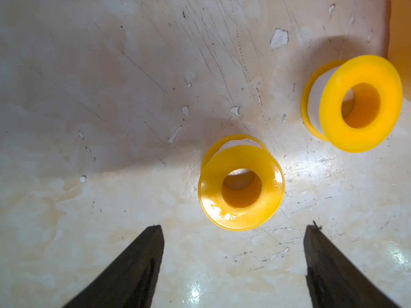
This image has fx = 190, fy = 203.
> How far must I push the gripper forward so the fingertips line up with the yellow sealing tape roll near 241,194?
Around 4.3 centimetres.
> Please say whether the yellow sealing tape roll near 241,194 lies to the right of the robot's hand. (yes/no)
Yes.
